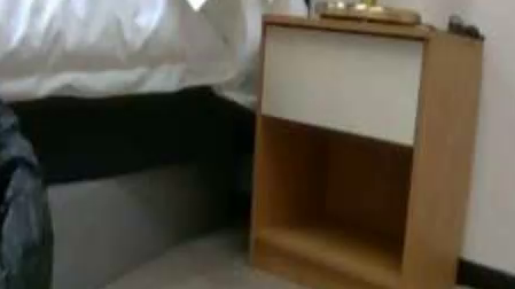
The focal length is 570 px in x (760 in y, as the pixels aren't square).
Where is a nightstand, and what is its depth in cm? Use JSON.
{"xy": [358, 157], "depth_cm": 146.1}
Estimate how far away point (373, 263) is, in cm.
121.3
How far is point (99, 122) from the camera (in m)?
1.022
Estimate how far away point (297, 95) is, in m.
1.188
